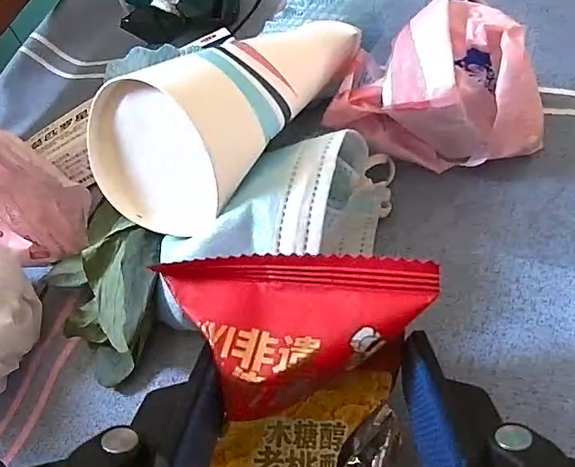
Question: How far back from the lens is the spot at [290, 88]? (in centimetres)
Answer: 15 centimetres.

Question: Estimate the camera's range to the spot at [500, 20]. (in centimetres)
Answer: 14 centimetres.

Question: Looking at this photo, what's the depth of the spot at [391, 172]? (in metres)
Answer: 0.18 metres.

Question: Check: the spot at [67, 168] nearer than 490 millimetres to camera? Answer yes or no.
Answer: Yes.

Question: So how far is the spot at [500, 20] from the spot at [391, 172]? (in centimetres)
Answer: 7 centimetres.

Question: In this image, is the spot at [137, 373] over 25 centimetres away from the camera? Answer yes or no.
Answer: No.

